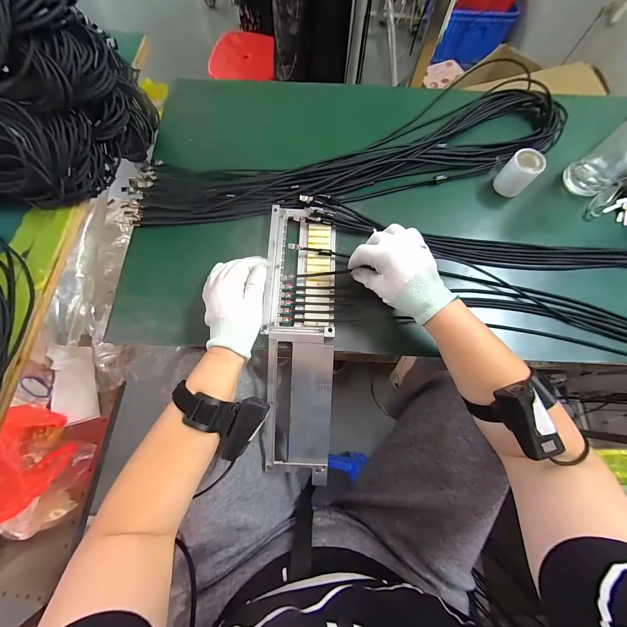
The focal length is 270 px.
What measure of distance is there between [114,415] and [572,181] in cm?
104.9

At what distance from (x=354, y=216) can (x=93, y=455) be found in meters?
0.78

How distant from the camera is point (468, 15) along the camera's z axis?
1398mm

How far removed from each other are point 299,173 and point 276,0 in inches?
26.40

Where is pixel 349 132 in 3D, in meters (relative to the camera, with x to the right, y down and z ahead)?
(0.086, -0.428, 0.641)

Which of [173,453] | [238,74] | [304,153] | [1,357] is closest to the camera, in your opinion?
[173,453]

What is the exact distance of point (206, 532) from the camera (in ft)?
1.15

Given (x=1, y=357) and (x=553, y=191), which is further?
(x=553, y=191)

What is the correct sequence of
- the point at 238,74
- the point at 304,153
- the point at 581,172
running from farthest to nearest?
1. the point at 238,74
2. the point at 304,153
3. the point at 581,172

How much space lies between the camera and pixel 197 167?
606 mm

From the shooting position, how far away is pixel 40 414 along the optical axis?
21.56 inches

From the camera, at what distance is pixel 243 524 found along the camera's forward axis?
35.8 centimetres

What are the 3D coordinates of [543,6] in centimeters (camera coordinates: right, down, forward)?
(105.1, -139.9, 123.8)

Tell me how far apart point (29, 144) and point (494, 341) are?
1.933ft

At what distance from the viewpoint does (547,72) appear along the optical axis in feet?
3.51

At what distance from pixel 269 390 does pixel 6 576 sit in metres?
0.77

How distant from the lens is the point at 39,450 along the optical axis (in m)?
0.61

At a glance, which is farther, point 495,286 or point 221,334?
point 495,286

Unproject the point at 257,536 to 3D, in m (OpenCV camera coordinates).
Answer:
(-0.076, 0.300, 0.365)

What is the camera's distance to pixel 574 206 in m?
0.45

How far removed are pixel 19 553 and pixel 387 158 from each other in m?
1.10

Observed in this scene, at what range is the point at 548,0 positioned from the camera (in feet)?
4.00

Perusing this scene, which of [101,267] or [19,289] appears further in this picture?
[101,267]
